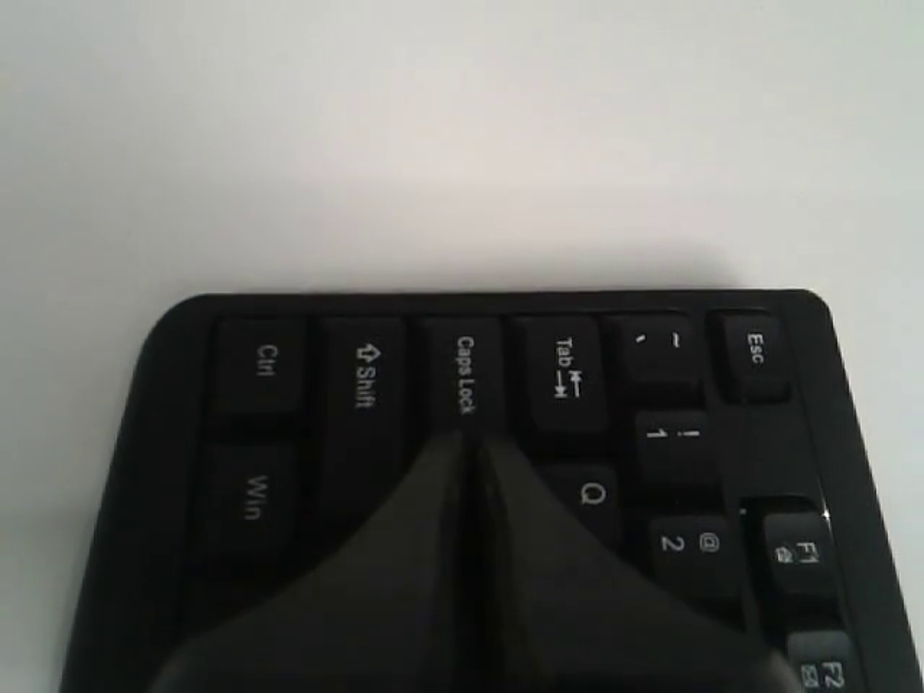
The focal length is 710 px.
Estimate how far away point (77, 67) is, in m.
0.175
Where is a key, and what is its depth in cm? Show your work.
Location: (257, 352)
Opposite edges: (215, 366), (303, 366)
Size in pixels = 303 - 215 = 88 px
True size ~ 1.6 cm
Depth = focal length * true size / size in pixels = 710 * 1.6 / 88 = 12.9 cm
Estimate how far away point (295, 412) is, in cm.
12.9
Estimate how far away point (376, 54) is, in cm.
18.4
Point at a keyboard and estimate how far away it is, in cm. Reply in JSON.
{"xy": [685, 419], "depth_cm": 13.2}
